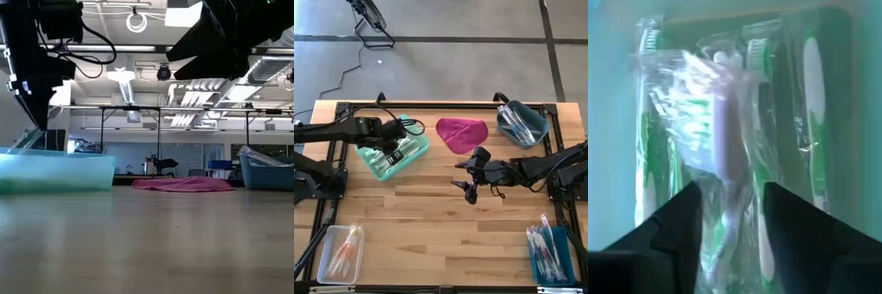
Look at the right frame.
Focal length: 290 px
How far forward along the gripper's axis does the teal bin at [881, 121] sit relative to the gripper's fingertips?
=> 9.5 centimetres
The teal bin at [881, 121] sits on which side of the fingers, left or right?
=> Right
